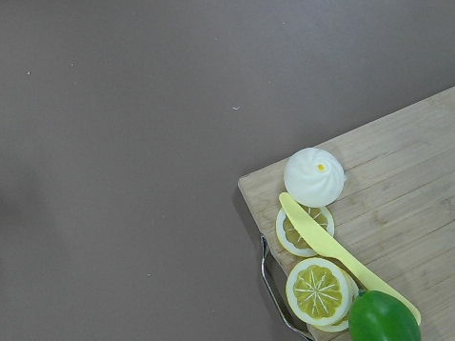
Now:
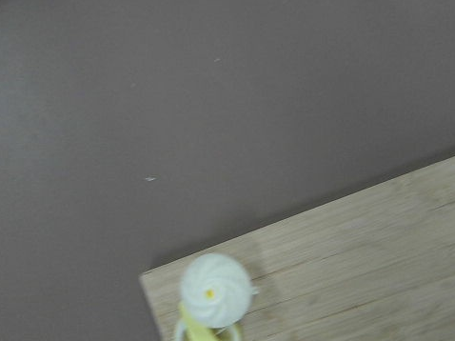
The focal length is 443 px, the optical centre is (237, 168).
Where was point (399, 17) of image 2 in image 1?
[407, 0]
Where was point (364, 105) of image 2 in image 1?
[394, 53]
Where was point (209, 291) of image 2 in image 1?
[320, 166]
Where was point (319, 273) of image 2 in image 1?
[387, 166]
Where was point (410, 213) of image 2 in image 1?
[443, 119]
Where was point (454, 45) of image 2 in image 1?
[445, 18]
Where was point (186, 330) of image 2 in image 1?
[286, 219]
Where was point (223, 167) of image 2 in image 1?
[294, 96]
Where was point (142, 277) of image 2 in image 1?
[241, 180]
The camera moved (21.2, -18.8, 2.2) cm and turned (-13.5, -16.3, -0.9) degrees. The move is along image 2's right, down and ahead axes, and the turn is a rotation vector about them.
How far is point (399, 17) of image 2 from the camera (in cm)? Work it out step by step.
Same point in image 1: (407, 0)
Lens distortion: small
Without the rotation = (407, 0) rotated by (13.5, 16.3, 0.9) degrees = (622, -179)
Parallax in x = 622 - 399 = 223 px
Pixels from centre = 622 - 237 = 385 px
Depth = (focal length * move right - pixels from centre * move ahead) / parallax = (443 * 21.2 - 385 * 2.2) / 223 = (9391.6 - 847) / 223 = 8544.6 / 223 = 38.3 cm
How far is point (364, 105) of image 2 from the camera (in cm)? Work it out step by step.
Same point in image 1: (394, 53)
Lens distortion: small
Without the rotation = (394, 53) rotated by (13.5, 16.3, 0.9) degrees = (589, -97)
Parallax in x = 589 - 364 = 225 px
Pixels from centre = 589 - 237 = 352 px
Depth = (focal length * move right - pixels from centre * move ahead) / parallax = (443 * 21.2 - 352 * 2.2) / 225 = (9391.6 - 774.4) / 225 = 8617.2 / 225 = 38.3 cm
